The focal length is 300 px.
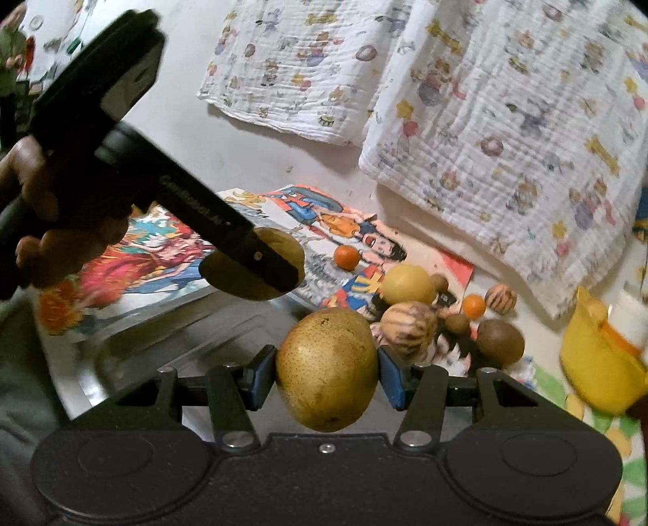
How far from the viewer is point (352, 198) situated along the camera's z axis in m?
0.561

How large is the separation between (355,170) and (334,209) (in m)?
0.086

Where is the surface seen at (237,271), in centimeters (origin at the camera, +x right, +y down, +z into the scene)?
(-5.9, -0.5, 18.9)

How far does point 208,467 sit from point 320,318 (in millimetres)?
87

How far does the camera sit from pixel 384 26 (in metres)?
0.379

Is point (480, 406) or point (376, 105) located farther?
point (376, 105)

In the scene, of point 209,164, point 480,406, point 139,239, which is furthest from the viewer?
point 209,164

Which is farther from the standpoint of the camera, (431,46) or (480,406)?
(431,46)

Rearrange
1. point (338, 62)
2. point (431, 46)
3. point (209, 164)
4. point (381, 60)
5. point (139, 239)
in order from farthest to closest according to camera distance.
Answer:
1. point (209, 164)
2. point (338, 62)
3. point (381, 60)
4. point (431, 46)
5. point (139, 239)

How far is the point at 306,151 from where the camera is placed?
0.576 meters

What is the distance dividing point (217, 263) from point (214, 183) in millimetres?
643

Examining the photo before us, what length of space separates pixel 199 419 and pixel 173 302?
0.346 ft

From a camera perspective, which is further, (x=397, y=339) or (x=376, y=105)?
(x=376, y=105)

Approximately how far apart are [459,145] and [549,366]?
35.7cm

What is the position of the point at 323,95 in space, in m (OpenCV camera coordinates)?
(-0.008, -0.341, 0.488)

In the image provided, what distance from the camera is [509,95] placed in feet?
1.102

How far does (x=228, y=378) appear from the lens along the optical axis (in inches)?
3.37

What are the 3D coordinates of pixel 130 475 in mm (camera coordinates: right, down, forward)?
(-36, 36, 38)

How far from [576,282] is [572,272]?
0.059 ft

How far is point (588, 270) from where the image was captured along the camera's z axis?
342 millimetres

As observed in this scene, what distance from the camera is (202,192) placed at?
0.118 m

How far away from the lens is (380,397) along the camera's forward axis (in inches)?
8.78

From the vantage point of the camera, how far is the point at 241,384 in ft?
0.313
